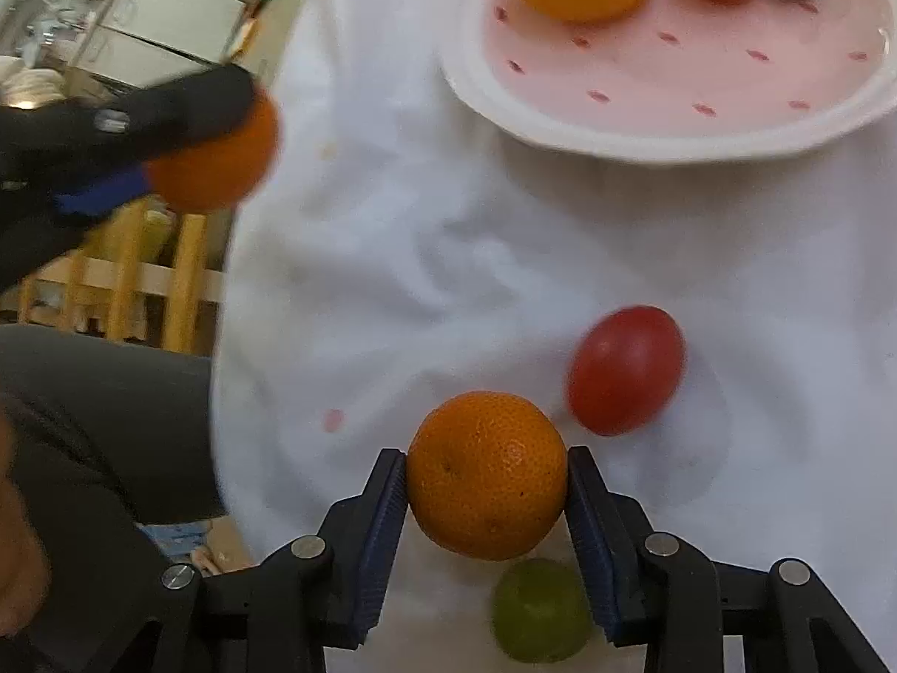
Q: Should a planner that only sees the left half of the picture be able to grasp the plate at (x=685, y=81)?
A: no
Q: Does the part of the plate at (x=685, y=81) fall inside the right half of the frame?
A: yes
